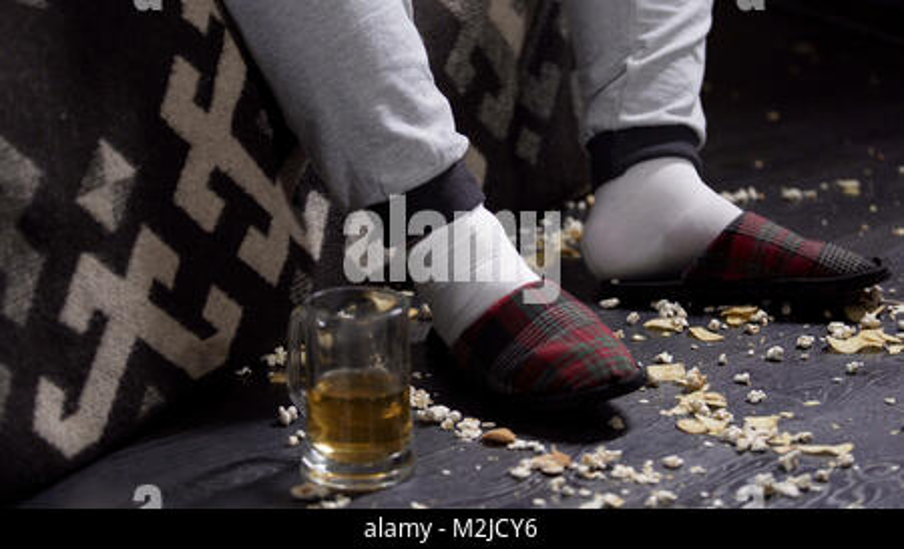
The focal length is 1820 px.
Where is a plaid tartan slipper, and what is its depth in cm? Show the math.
Position in the image: (764, 268)
Opposite edges: (603, 284), (880, 262)
Size in pixels = √((880 - 603)² + (284 - 262)²) = 278 px
Real size ≈ 25.0 cm
Depth = focal length × real size / size in pixels = 1820 × 25.0 / 278 = 163.7 cm
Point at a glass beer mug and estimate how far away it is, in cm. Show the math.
Position in the image: (352, 387)
Opposite edges: (346, 288), (360, 489)
Size in pixels = √((360 - 346)² + (489 - 288)²) = 201 px
Real size ≈ 15.0 cm
Depth = focal length × real size / size in pixels = 1820 × 15.0 / 201 = 135.8 cm
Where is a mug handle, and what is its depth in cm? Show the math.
Position in the image: (298, 358)
Opposite edges: (296, 306), (300, 419)
Size in pixels = √((300 - 296)² + (419 - 306)²) = 113 px
Real size ≈ 8.7 cm
Depth = focal length × real size / size in pixels = 1820 × 8.7 / 113 = 140.1 cm
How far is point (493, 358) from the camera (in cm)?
148.4
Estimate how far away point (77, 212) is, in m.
1.39
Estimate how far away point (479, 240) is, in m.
1.50
